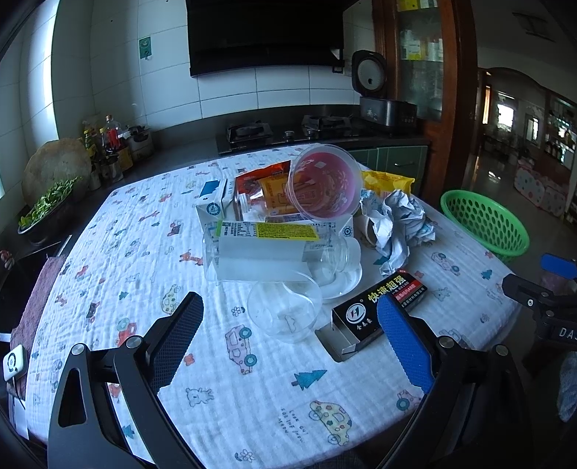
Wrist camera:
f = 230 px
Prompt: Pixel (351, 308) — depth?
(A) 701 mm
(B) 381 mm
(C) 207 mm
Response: (C)

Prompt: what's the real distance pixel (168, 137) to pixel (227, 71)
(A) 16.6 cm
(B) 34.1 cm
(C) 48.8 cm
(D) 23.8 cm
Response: (C)

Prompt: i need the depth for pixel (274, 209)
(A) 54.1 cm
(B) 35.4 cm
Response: (B)

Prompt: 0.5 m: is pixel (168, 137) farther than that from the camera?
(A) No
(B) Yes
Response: (B)

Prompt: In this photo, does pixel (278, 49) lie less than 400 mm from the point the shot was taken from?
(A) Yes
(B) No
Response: (B)

